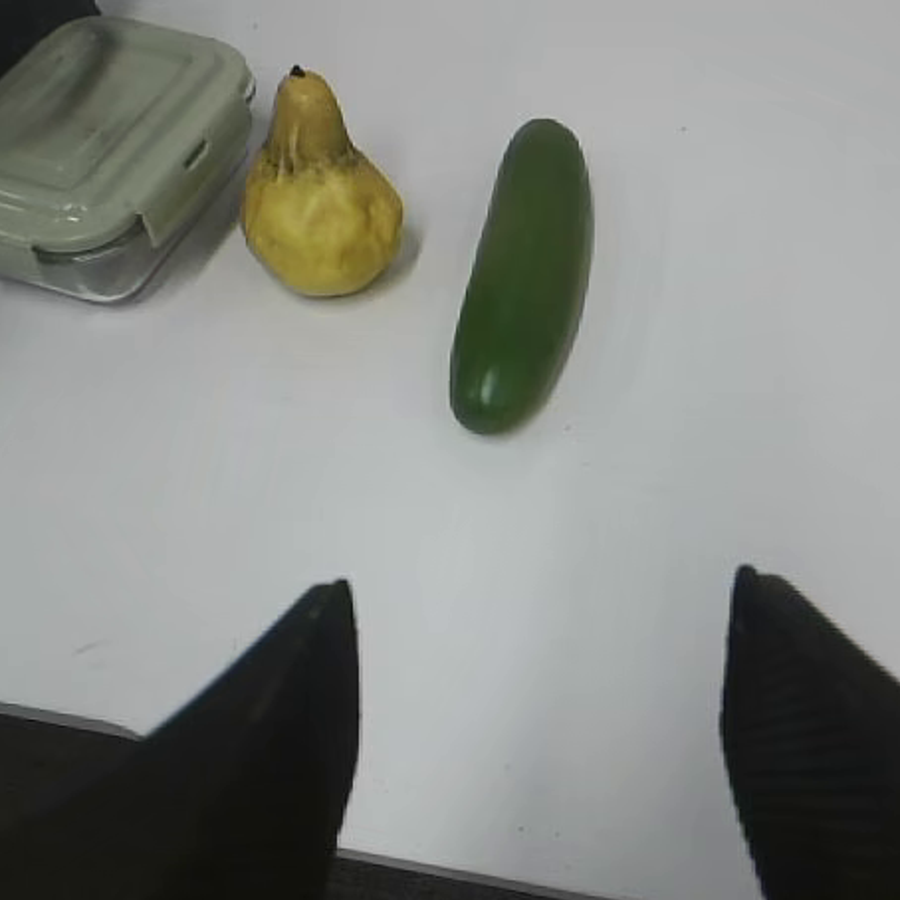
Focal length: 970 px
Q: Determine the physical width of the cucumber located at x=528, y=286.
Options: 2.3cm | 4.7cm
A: 4.7cm
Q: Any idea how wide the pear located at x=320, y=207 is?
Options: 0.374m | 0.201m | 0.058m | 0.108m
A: 0.058m
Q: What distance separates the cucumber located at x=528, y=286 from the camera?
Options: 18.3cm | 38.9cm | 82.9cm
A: 38.9cm
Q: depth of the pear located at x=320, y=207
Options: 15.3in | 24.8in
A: 15.3in
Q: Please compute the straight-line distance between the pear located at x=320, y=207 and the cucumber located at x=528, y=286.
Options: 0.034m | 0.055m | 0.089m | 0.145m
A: 0.089m
